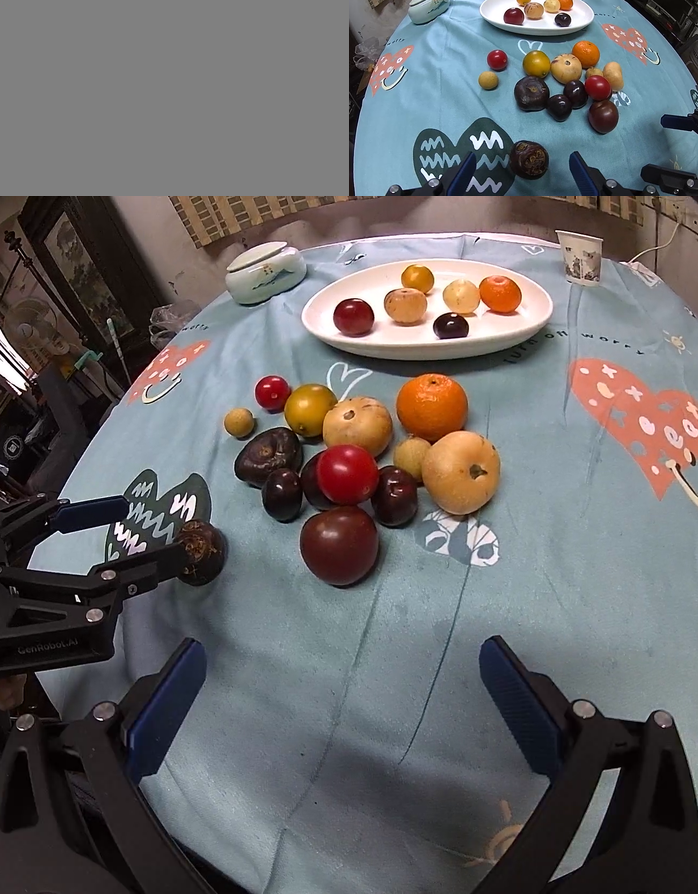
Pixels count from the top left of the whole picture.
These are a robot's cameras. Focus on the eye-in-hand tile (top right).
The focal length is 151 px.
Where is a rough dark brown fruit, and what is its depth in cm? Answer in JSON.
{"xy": [529, 160], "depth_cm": 14.2}
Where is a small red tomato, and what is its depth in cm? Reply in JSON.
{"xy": [497, 59], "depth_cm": 20.1}
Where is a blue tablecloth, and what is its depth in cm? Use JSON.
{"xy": [400, 109], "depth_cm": 18.6}
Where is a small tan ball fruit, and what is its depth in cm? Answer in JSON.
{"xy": [488, 80], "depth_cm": 18.9}
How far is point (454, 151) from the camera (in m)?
0.162
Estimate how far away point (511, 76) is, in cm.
21.1
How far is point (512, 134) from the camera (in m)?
0.173
